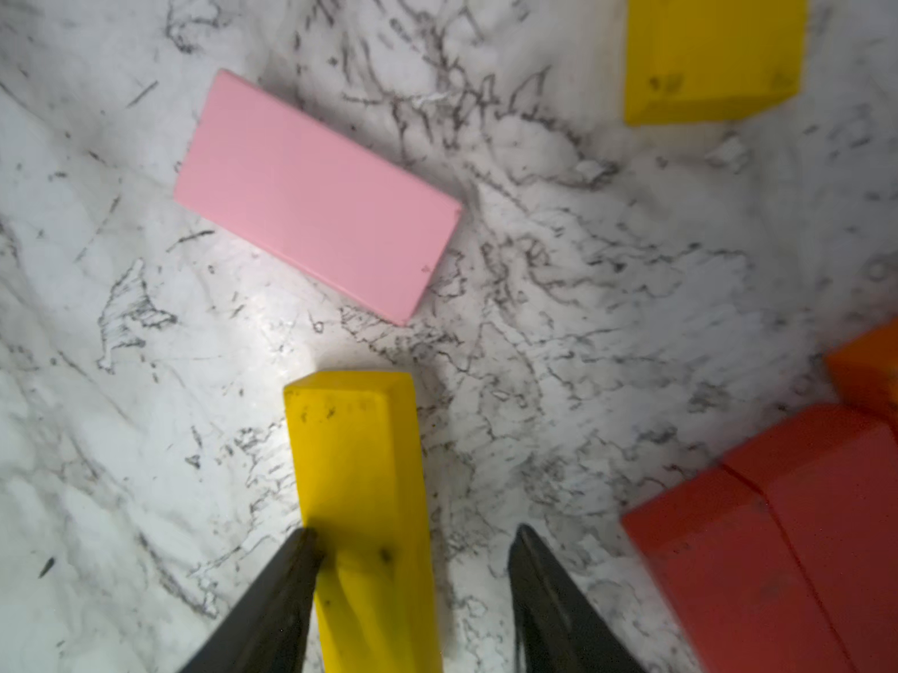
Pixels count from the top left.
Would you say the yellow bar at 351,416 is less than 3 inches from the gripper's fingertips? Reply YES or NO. YES.
